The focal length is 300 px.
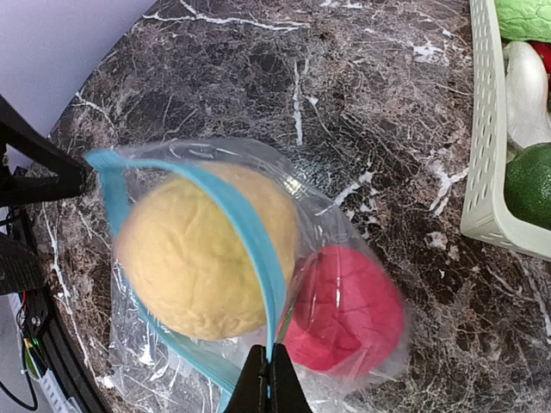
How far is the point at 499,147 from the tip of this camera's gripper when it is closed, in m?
0.13

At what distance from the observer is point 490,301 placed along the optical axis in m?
0.15

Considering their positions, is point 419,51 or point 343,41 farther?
point 343,41

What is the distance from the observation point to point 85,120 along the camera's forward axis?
1.129 ft

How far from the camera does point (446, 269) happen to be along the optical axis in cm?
16.8

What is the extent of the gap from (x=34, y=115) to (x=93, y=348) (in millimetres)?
390

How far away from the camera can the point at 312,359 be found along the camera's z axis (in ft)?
0.41

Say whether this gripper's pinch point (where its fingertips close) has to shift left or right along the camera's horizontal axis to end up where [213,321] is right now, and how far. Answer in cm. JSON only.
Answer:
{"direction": "left", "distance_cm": 2.2}

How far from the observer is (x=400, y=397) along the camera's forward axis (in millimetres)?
157

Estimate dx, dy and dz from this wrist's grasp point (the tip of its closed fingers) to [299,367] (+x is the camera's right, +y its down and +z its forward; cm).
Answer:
(2.2, 5.9, 8.9)

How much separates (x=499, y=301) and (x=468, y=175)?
0.293 ft

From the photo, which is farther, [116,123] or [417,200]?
[116,123]

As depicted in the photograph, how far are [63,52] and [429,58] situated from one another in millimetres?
497

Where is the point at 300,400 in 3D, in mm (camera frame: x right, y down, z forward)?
(8, 47, 61)

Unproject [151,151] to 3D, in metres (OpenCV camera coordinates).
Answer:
(-0.115, -0.055, 0.273)

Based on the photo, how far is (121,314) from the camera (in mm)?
246

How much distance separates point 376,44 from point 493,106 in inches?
5.42

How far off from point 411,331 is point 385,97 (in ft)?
0.57

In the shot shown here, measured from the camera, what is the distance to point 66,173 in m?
0.12

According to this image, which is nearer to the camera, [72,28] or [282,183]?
[282,183]

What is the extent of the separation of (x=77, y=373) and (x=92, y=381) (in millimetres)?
29

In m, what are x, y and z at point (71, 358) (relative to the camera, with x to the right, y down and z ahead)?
(-0.231, 0.178, 0.262)

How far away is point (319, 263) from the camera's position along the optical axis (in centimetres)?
13.8

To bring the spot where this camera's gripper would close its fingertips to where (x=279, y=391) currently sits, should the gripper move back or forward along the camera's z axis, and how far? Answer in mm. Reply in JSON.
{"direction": "back", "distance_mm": 29}

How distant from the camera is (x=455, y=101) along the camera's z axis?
18.8cm

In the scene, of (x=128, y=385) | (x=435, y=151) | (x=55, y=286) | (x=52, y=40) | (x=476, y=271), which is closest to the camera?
(x=476, y=271)

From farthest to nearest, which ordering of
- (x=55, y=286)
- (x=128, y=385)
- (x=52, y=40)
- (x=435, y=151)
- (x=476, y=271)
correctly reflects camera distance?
(x=52, y=40), (x=55, y=286), (x=128, y=385), (x=435, y=151), (x=476, y=271)
